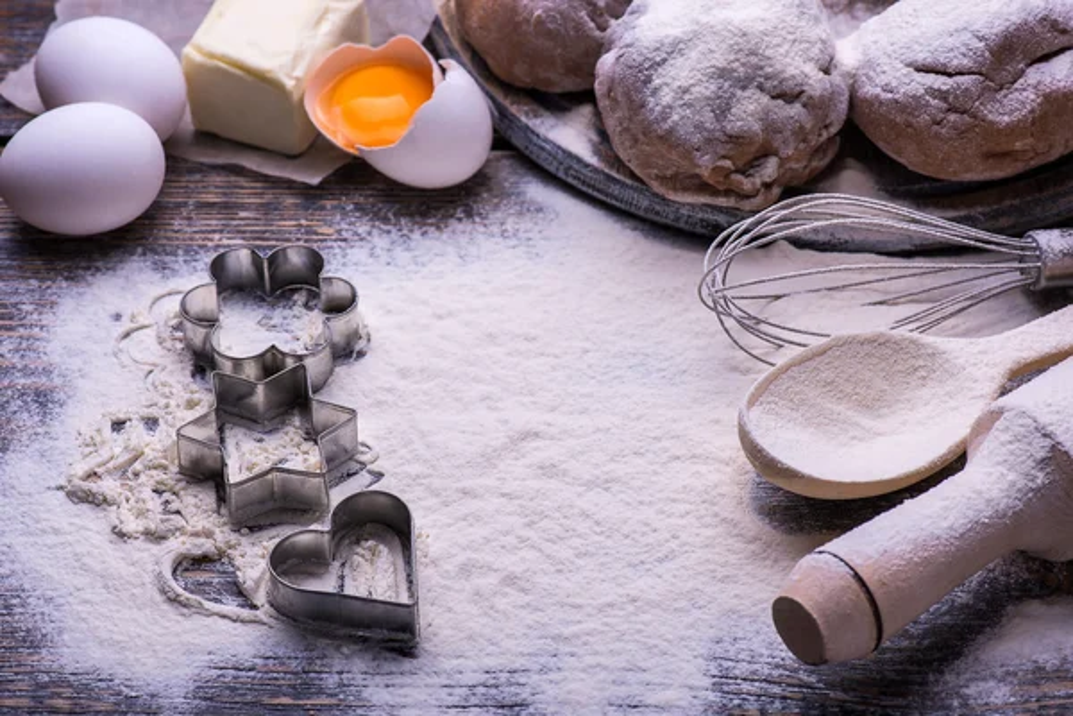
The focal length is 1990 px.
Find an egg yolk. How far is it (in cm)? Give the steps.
Location: (376, 102)
Edges: (331, 124), (431, 77)
Apparent span = √((431 - 331)² + (124 - 77)²) = 110 px
Actual span ≈ 3.7 cm
Distance = focal length × actual span / apparent span = 1990 × 3.7 / 110 = 66.9 cm
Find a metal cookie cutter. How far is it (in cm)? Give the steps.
Location: (267, 417)
Edges: (177, 441), (360, 448)
Apparent span = √((360 - 177)² + (448 - 441)²) = 183 px
Actual span ≈ 5.2 cm
Distance = focal length × actual span / apparent span = 1990 × 5.2 / 183 = 56.5 cm
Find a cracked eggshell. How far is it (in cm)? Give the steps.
Location: (431, 126)
Edges: (321, 63), (487, 158)
Apparent span = √((487 - 321)² + (158 - 63)²) = 191 px
Actual span ≈ 6.3 cm
Distance = focal length × actual span / apparent span = 1990 × 6.3 / 191 = 65.6 cm
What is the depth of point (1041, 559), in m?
0.542
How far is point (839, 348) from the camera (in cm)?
57.0
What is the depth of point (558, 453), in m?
0.572
